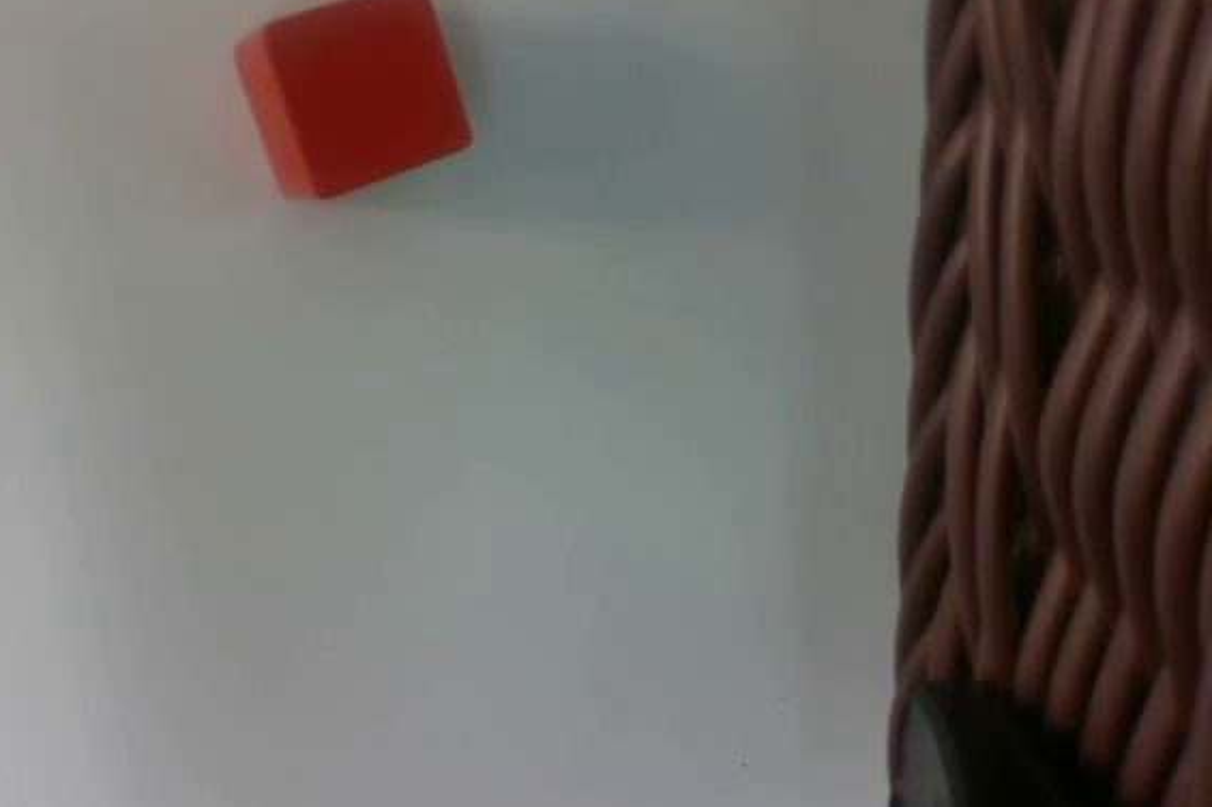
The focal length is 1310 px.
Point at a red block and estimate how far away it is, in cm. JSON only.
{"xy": [357, 89], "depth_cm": 21.8}
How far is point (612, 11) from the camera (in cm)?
26.5
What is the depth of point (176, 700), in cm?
25.1
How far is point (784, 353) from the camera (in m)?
0.292
